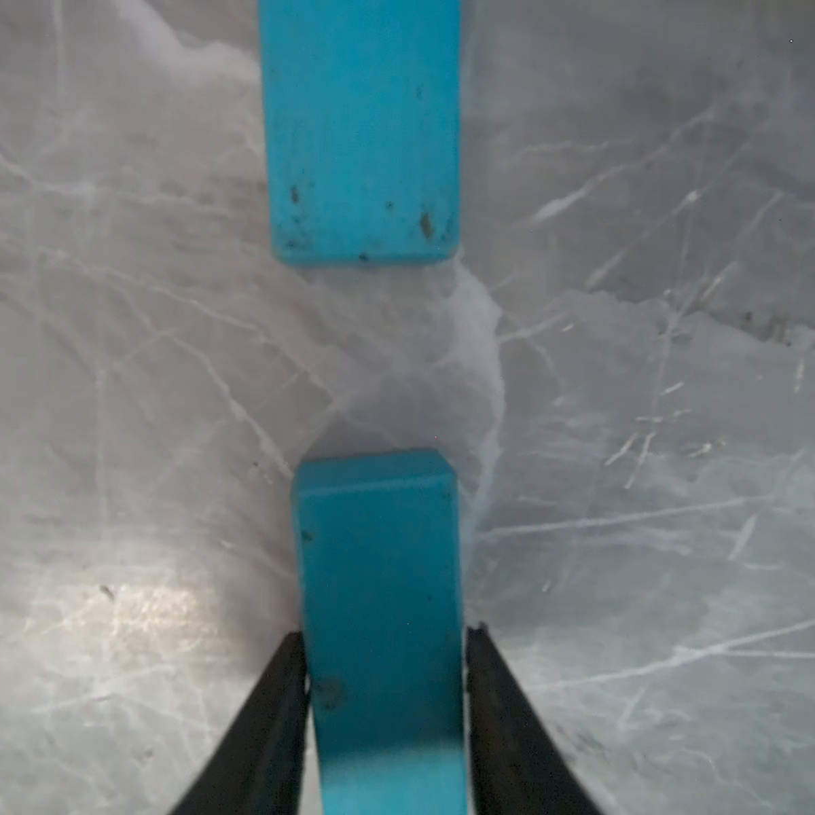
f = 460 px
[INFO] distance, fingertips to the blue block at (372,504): 4 centimeters.
